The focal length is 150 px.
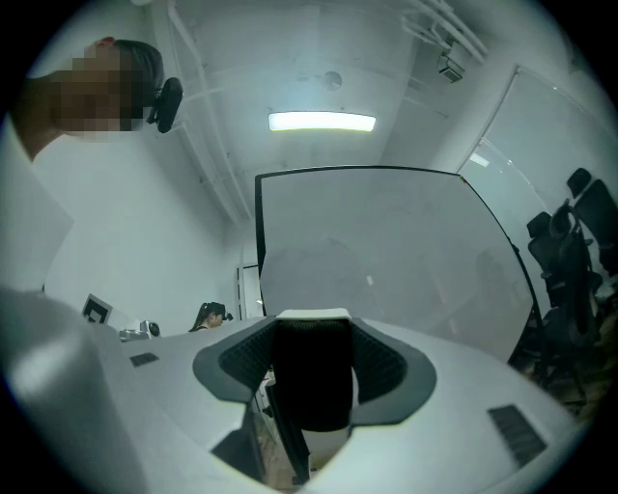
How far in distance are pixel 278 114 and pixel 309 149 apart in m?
1.16

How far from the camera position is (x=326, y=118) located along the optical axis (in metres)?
1.22

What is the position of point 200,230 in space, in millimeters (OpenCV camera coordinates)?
(-1735, -273, 1972)

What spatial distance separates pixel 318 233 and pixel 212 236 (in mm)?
2663

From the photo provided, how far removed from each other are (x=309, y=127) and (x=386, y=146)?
2.00 meters

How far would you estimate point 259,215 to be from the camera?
382 mm

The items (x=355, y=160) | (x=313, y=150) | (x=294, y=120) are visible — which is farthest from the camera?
(x=355, y=160)

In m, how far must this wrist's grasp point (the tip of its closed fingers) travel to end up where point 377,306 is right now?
0.23

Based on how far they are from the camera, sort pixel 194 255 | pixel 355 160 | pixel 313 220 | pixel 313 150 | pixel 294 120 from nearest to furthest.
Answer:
pixel 313 220
pixel 294 120
pixel 194 255
pixel 313 150
pixel 355 160

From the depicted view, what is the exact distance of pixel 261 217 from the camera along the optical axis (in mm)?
379

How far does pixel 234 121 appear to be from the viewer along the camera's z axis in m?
1.49

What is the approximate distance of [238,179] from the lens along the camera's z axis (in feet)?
7.52

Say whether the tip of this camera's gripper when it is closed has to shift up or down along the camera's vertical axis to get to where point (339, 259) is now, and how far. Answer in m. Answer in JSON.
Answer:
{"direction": "up", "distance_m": 0.027}

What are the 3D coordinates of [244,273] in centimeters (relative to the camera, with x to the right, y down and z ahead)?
(-119.5, 47.4, 249.4)

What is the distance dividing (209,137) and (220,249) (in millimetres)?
1916

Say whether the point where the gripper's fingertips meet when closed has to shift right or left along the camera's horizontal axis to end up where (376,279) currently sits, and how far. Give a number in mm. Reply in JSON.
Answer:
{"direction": "right", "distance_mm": 151}

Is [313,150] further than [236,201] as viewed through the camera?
No

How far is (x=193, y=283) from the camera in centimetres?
161.9

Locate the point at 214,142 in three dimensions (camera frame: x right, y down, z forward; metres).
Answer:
(-1.356, -1.489, 1.582)

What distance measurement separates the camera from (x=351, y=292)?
287mm

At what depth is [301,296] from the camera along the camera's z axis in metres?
0.28

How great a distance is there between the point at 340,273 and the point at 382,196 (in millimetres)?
321

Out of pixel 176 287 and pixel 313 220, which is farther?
pixel 176 287

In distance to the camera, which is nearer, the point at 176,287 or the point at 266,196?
the point at 266,196

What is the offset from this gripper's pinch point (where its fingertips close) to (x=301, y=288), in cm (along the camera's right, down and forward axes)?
(-1.1, 3.1, 18.0)

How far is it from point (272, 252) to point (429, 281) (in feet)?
1.27

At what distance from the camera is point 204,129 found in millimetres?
1382
